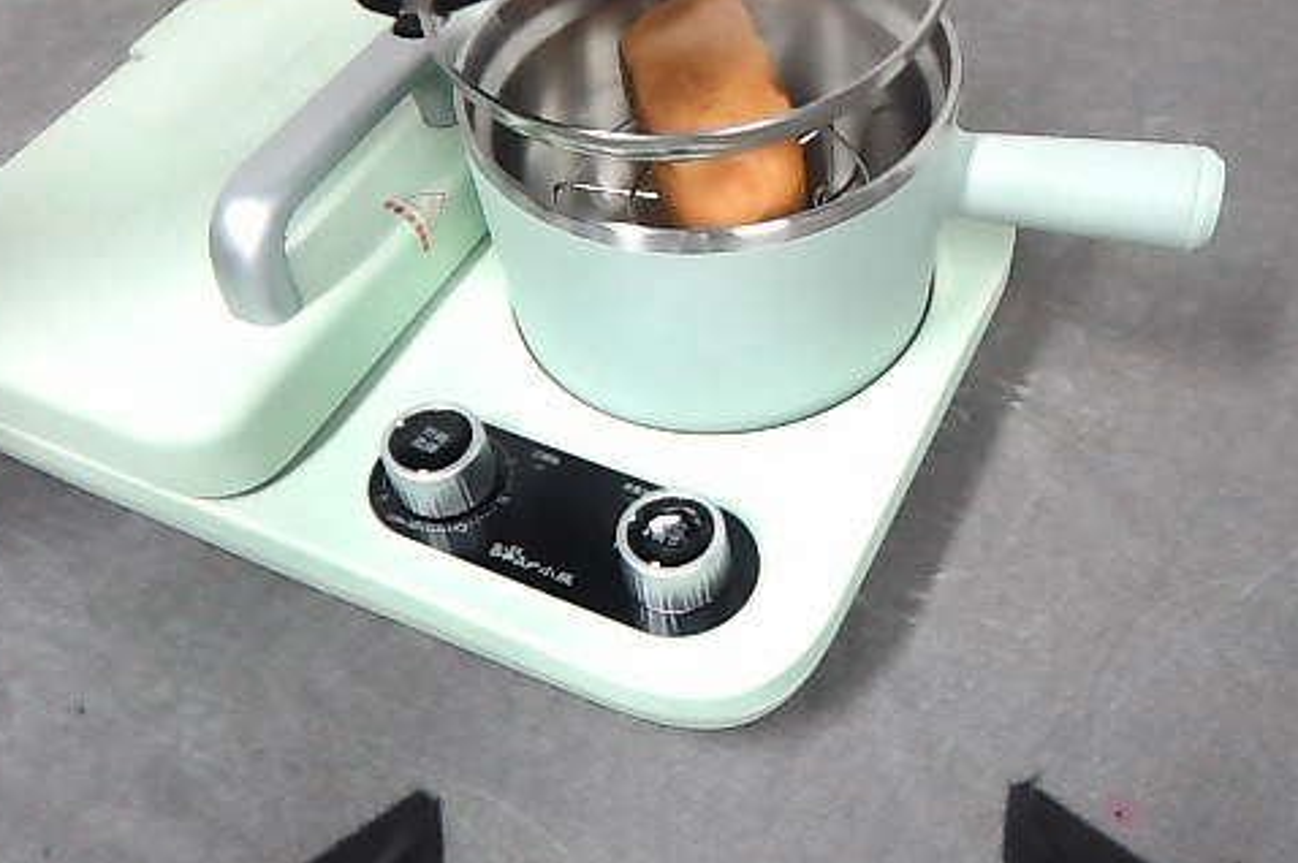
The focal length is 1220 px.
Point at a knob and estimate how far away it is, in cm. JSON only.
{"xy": [441, 465], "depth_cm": 37.8}
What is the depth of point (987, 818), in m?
0.384
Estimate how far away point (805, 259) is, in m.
0.351
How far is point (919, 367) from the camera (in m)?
0.420
